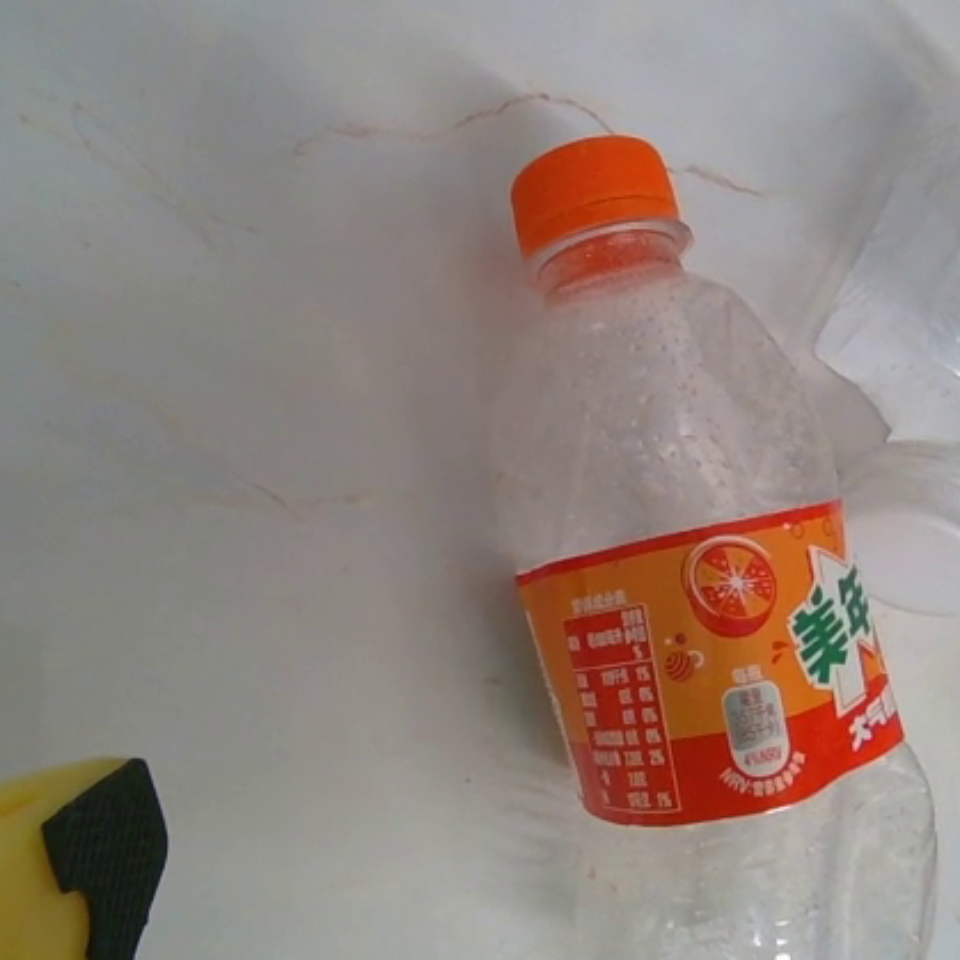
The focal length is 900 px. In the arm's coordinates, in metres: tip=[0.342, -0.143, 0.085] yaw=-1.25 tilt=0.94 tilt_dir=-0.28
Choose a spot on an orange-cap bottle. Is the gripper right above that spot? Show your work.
Orange-cap bottle: at (704, 674)
Where the gripper would land: (348, 777)
Offset right in the image ≈ 0.031 m
Offset up in the image ≈ 0.015 m
Image right, in the arm's axes = (cos(yaw), sin(yaw)) = (cos(-1.25), sin(-1.25)) = (0.315, -0.949)
Image up, in the arm's axes = (-sin(yaw), cos(yaw)) = (0.949, 0.315)
Move = offset right · image right + offset up · image up = 0.031 · (0.315, -0.949) + 0.015 · (0.949, 0.315) = (0.024, -0.025) m
Goal = tip + move = (0.342, -0.143) + (0.024, -0.025) = (0.366, -0.168) m
Length of the move = √(0.024² + (-0.025)²) = 0.035 m
Lined up (within 0.02 m)? 0.035 ≥ 0.02, so no
